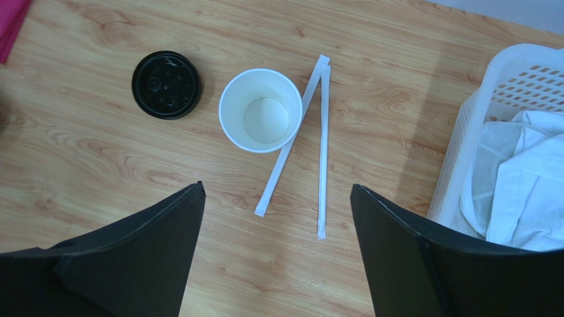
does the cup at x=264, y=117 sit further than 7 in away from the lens Yes
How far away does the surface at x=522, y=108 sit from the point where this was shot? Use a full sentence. Relative to the camera, the surface at x=522, y=108 sits at a depth of 14.1 in.
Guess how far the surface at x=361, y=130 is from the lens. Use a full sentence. The estimated depth of the surface at x=361, y=130 from the camera is 15.6 in.
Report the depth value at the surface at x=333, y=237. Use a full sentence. Seen from the camera, the surface at x=333, y=237 lies at a depth of 15.7 in.
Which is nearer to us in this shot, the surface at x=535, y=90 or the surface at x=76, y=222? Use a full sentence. Comparing how far the surface at x=535, y=90 and the surface at x=76, y=222 are from the camera, the nearer is the surface at x=535, y=90.
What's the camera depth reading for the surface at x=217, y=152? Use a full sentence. The surface at x=217, y=152 has a depth from the camera of 16.0 in.
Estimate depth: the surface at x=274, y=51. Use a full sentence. Seen from the camera, the surface at x=274, y=51 lies at a depth of 15.9 in.
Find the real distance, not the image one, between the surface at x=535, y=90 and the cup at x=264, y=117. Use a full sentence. Going straight from the surface at x=535, y=90 to the cup at x=264, y=117 covers 12.6 in.
